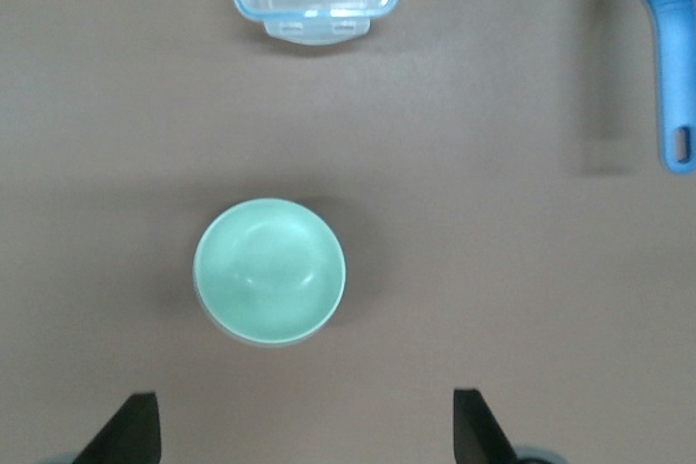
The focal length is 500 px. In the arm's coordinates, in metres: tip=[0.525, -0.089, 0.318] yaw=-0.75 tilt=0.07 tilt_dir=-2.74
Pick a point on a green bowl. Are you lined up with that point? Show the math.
Green bowl: at (268, 263)
Where the gripper would land: (333, 220)
Offset right in the image ≈ -0.063 m
Offset up in the image ≈ -0.040 m
Image right, in the arm's axes = (cos(yaw), sin(yaw)) = (cos(-0.75), sin(-0.75)) = (0.732, -0.682)
Image up, in the arm's axes = (-sin(yaw), cos(yaw)) = (0.682, 0.732)
Move = offset right * image right + offset up * image up = -0.063 * (0.732, -0.682) + (-0.040) * (0.682, 0.732) = (-0.073, 0.014) m
Target = tip + move = (0.525, -0.089) + (-0.073, 0.014) = (0.452, -0.075) m
Distance to move = sqrt((-0.073)^2 + 0.014^2) = 0.074 m
Lined up (within 0.02 m)? 0.074 >= 0.02, so no
